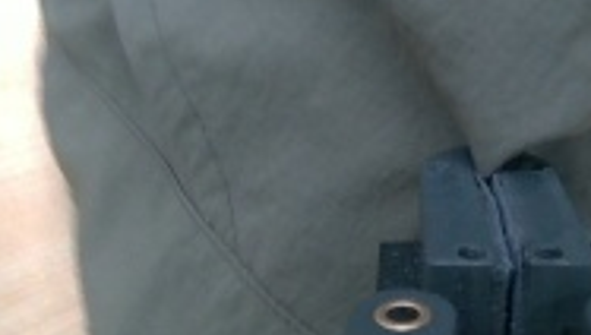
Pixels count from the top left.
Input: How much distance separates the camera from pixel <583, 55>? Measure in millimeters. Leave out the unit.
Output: 102
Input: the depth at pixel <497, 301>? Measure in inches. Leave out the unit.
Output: 3.1
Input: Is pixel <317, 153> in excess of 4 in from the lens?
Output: yes
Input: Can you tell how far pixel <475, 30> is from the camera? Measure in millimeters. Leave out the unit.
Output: 108
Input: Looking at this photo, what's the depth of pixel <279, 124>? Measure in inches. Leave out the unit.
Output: 5.9
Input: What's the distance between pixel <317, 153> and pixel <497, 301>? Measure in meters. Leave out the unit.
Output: 0.070
